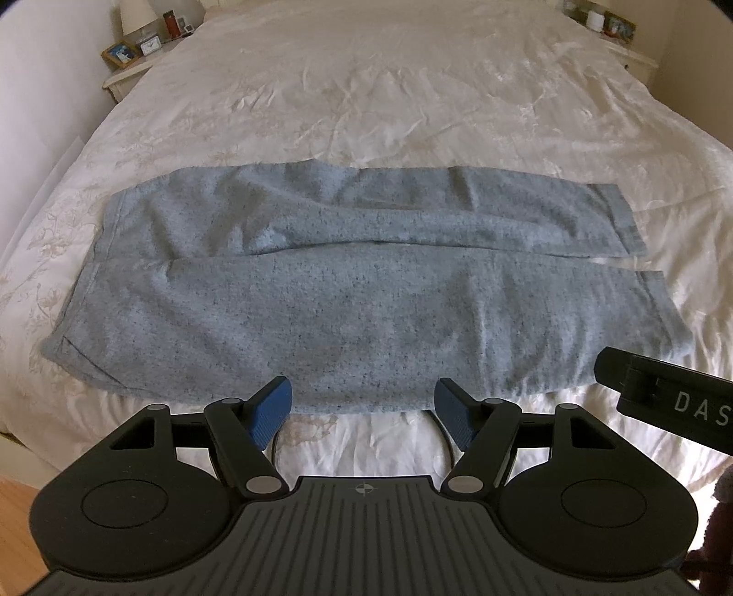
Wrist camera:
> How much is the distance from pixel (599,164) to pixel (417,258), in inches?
Best guess: 15.7 inches.
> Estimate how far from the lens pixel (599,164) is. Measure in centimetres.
43.5 centimetres.
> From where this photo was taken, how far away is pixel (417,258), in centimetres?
It's 37.2 centimetres away.
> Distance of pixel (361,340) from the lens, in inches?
About 13.0 inches.
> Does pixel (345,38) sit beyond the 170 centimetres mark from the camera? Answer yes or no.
No
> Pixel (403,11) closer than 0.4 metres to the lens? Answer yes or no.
No
